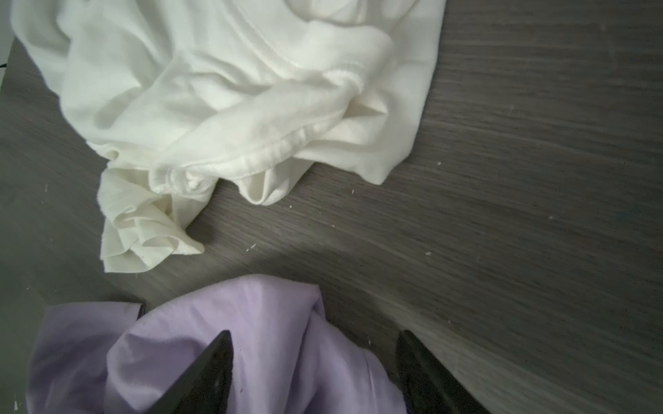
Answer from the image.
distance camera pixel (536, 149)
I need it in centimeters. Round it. Approx. 11 cm
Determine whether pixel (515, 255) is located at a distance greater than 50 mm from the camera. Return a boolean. True
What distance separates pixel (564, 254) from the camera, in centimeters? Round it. Approx. 11 cm
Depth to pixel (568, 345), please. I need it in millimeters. Approx. 103 mm
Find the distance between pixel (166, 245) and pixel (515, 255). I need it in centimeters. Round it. Approx. 21 cm
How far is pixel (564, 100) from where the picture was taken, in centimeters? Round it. Approx. 11 cm
